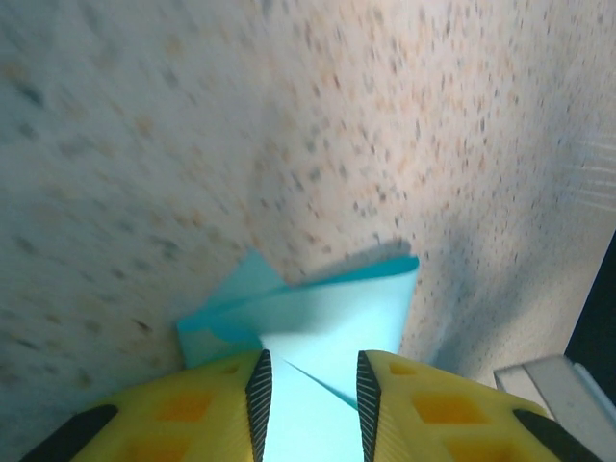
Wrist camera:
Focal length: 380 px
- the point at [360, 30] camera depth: 8.3cm.
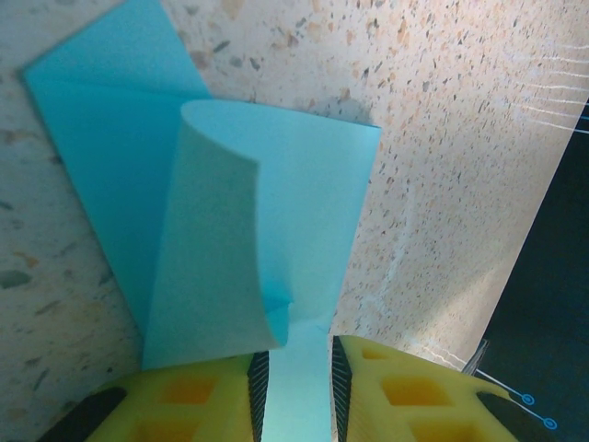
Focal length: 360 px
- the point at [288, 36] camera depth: 6.7cm.
